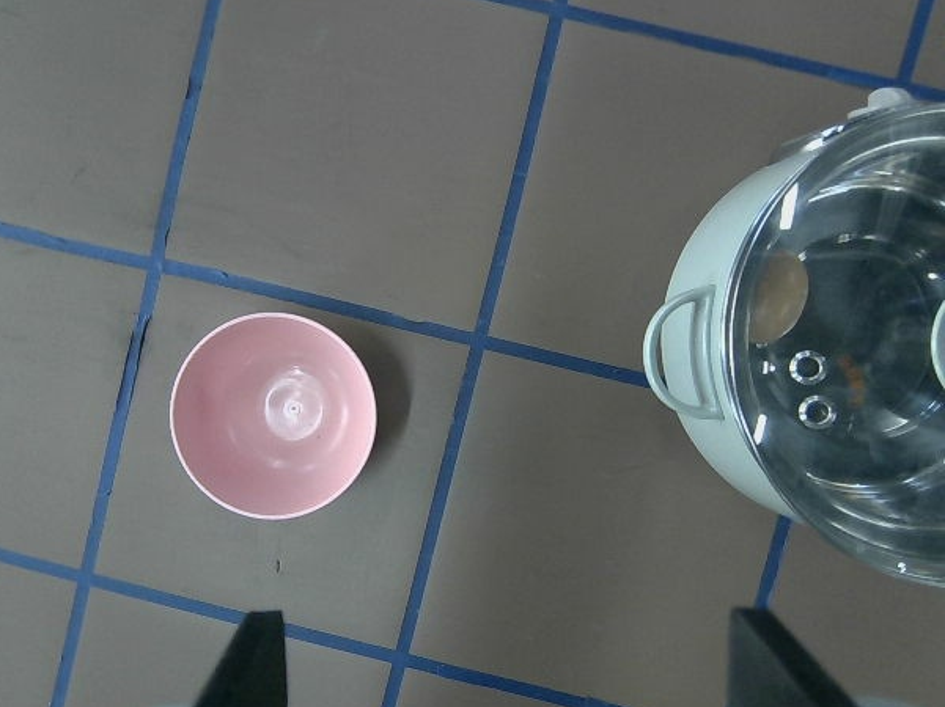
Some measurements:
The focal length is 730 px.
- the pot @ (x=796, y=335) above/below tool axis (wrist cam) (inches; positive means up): +1.7
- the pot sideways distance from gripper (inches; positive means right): +8.3
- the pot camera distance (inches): 18.3
